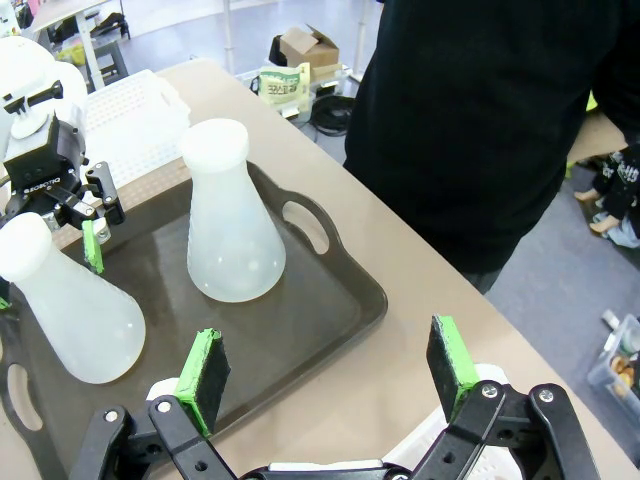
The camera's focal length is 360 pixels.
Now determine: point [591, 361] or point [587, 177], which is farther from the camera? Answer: Point [587, 177]
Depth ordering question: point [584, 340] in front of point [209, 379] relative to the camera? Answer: No
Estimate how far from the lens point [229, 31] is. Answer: ~62.5 inches
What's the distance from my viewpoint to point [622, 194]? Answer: ~54.5 inches
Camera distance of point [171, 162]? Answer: ~19.3 inches
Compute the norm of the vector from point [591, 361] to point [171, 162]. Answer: ~61.1 inches
